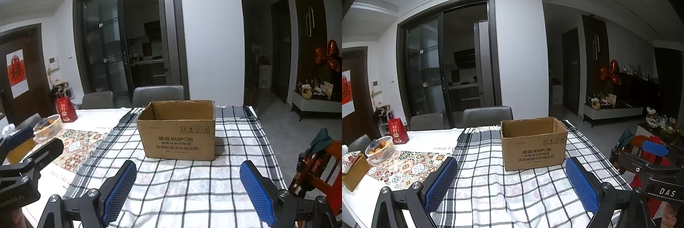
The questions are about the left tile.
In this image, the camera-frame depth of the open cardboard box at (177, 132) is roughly 430 millimetres.
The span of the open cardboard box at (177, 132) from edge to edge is 229 millimetres.
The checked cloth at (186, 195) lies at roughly 361 millimetres from the camera.
